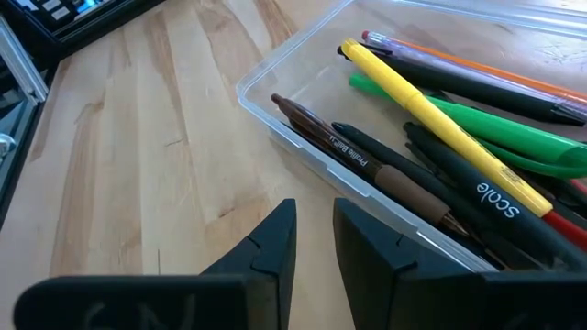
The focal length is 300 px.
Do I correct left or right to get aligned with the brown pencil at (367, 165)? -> right
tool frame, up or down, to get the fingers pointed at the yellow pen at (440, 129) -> up
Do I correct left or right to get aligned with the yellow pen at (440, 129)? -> right
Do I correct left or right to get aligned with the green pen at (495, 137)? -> right
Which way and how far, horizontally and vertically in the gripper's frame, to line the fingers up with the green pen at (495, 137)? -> right: 2.9 inches / up: 0.9 inches
